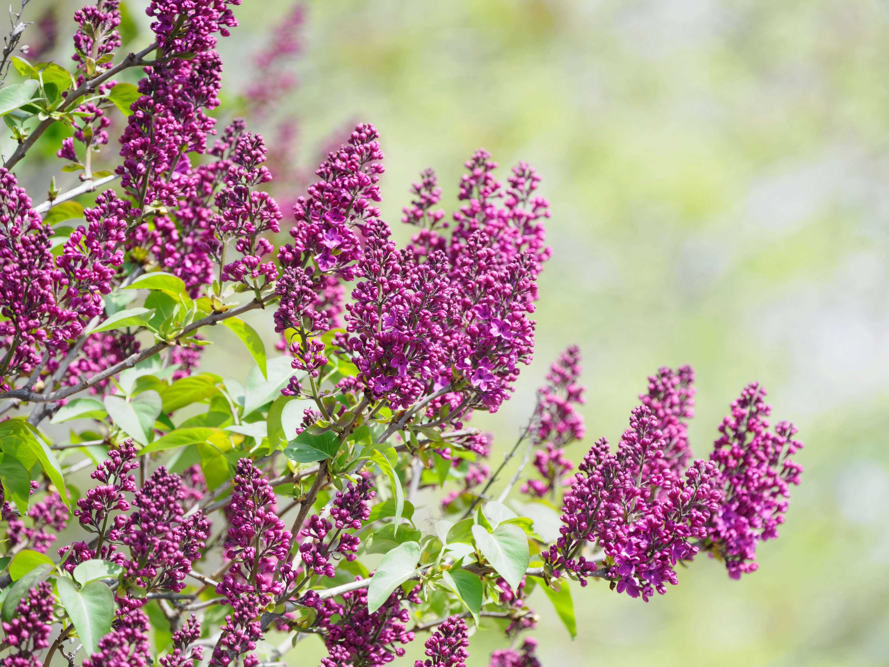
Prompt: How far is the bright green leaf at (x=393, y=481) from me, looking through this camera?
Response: 56.9 cm

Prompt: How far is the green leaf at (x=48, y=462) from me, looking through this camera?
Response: 58.8 cm

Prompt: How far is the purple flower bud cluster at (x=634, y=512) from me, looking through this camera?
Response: 61.9 cm

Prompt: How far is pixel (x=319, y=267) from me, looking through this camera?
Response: 60.6 cm

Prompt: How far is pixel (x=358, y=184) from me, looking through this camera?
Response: 60.2 cm

